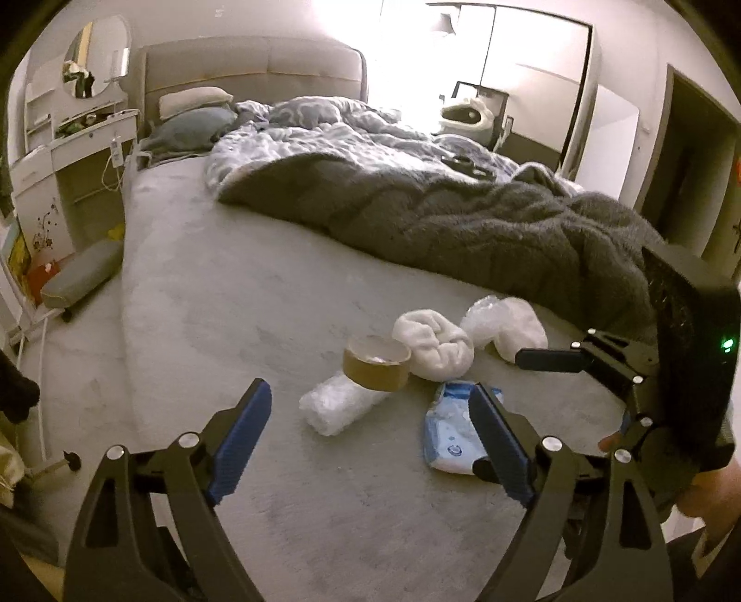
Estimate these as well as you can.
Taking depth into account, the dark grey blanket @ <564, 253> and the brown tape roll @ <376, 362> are 27 cm apart.
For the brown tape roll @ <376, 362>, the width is 4 cm.
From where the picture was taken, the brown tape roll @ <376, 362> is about 17 cm away.
